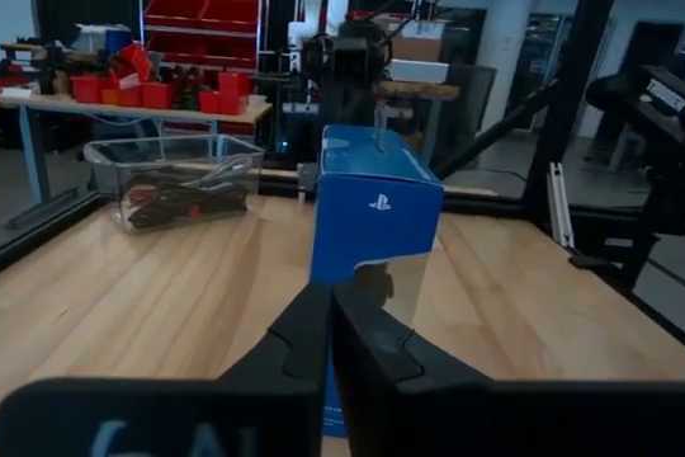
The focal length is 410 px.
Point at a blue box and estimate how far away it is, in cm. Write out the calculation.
Position in the image: (378, 202)
Edges: (316, 202), (438, 214)
Size in pixels = √((438 - 316)² + (214 - 202)²) = 123 px
Physical size ≈ 6.5 cm
Depth = focal length · physical size / size in pixels = 410 · 6.5 / 123 = 21.7 cm
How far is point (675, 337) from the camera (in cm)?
43.1
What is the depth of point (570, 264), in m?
0.584
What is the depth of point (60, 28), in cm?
451.2
